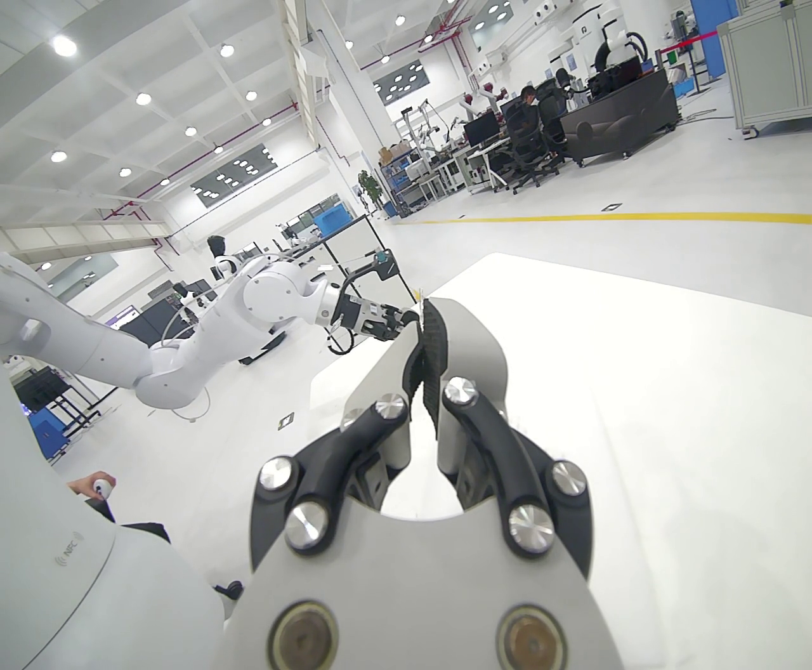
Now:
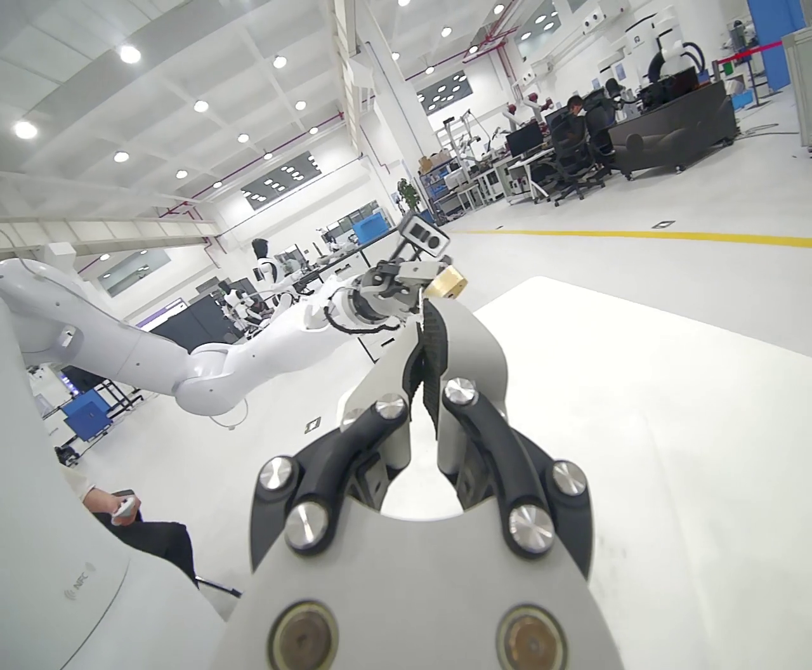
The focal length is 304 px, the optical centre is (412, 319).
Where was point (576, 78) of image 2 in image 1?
[530, 68]
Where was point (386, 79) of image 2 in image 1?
[340, 68]
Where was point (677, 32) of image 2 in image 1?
[621, 22]
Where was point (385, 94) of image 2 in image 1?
[340, 84]
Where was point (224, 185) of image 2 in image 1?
[173, 182]
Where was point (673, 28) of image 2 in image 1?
[617, 18]
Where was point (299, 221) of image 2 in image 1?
[256, 217]
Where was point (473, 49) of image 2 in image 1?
[428, 39]
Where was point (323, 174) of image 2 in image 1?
[279, 167]
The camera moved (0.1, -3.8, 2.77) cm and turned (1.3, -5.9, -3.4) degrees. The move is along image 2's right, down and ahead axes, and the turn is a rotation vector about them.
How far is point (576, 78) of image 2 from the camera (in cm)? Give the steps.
In image 1: (530, 68)
Lens distortion: too large to triangulate
Estimated depth ≈ 600.1 cm
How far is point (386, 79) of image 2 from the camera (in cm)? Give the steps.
In image 1: (340, 68)
Lens distortion: too large to triangulate
Estimated depth ≈ 489.8 cm
